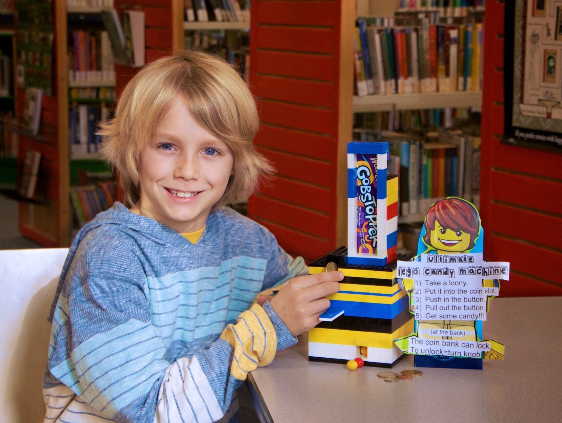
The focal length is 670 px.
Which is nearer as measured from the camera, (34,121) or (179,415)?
(179,415)

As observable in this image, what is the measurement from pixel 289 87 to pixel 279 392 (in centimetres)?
200

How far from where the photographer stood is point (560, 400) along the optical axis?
3.17 feet

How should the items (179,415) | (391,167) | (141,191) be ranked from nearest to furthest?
(179,415)
(141,191)
(391,167)

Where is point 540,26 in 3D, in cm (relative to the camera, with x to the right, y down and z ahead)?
(66, -47, 171)

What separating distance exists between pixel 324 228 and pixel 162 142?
5.38 feet

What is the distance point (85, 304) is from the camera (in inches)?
40.5

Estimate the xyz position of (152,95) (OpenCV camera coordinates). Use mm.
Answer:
(-219, -196, 1132)

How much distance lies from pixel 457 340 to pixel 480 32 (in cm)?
264

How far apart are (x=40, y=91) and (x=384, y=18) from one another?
7.17 ft

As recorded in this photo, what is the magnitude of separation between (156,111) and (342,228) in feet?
5.27

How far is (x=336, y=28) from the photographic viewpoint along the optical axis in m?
2.52

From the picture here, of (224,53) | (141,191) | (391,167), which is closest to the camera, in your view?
(141,191)

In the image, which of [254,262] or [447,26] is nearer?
[254,262]

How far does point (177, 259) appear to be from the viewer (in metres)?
1.18

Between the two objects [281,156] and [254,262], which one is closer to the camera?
[254,262]

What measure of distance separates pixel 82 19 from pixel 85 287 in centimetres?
441

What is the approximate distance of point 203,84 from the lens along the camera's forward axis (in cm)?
115

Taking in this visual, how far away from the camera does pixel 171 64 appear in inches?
46.7

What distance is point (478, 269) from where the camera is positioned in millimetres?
1024

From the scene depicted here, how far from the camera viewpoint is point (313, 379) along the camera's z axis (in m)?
1.04

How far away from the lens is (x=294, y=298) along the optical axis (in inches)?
42.1

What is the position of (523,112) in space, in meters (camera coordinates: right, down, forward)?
(0.65, -0.27, 1.78)
